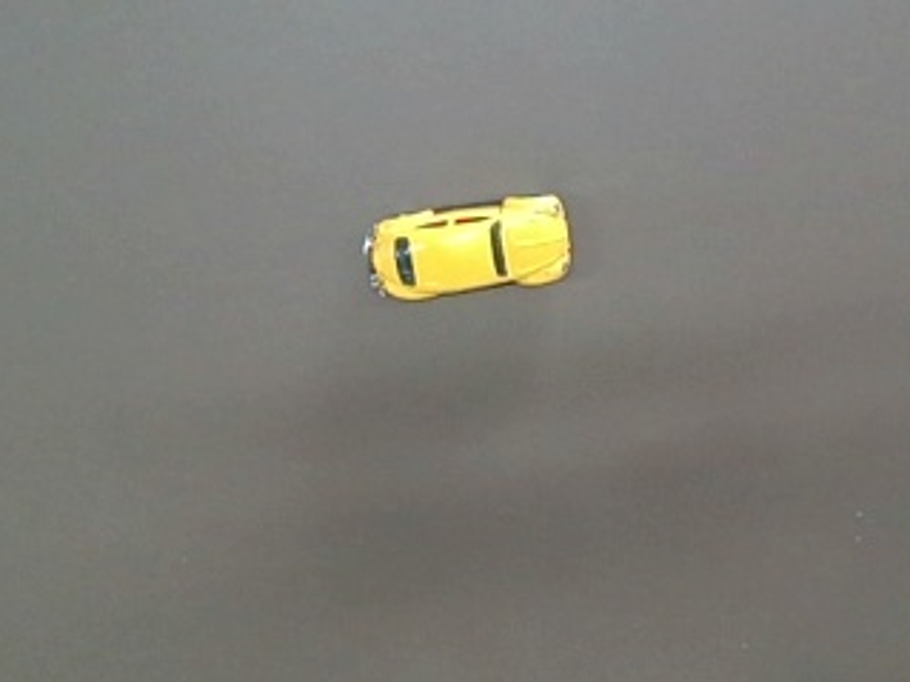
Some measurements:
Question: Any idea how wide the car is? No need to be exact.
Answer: 4 cm.

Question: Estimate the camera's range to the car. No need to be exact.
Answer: 58 cm.

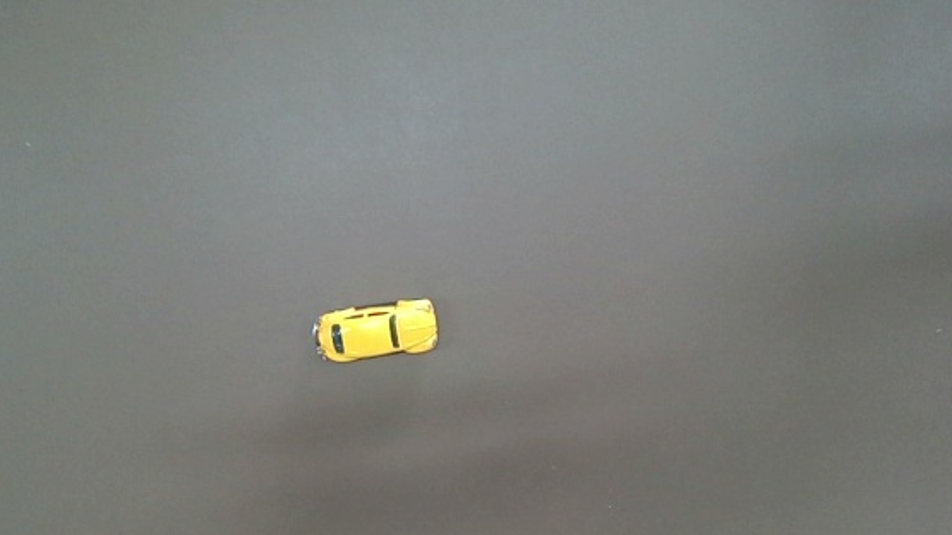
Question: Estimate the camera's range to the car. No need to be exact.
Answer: 58 cm.

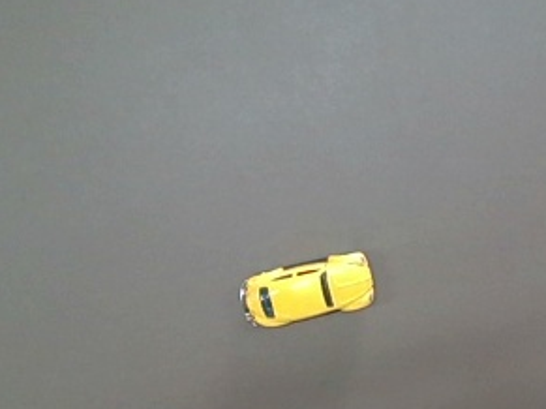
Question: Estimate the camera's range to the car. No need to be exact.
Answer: 59 cm.

